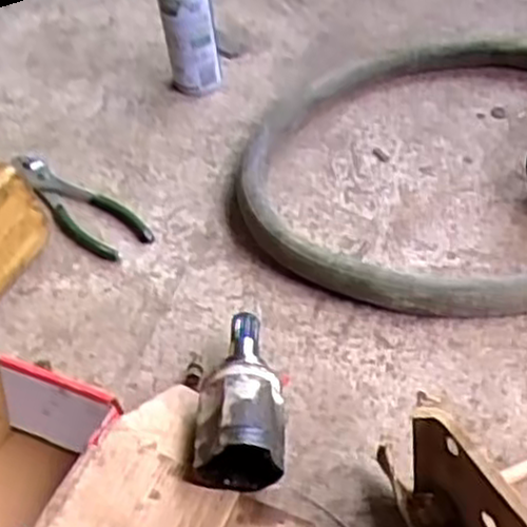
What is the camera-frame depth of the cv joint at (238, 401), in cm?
73.4
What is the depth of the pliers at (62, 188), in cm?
96.8
